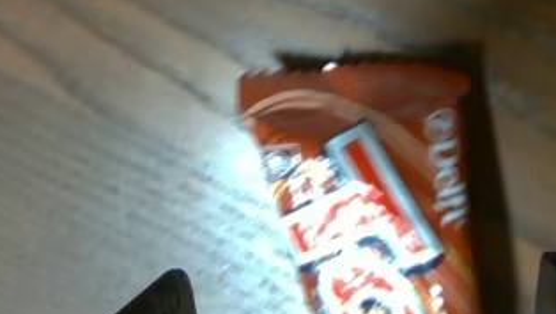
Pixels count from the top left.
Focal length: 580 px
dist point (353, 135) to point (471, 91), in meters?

0.031

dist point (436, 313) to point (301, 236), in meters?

0.034

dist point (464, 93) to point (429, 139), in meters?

0.013

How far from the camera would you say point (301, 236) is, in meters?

0.133

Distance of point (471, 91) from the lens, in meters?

0.127

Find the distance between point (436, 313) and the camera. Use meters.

0.125

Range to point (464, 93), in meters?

0.118

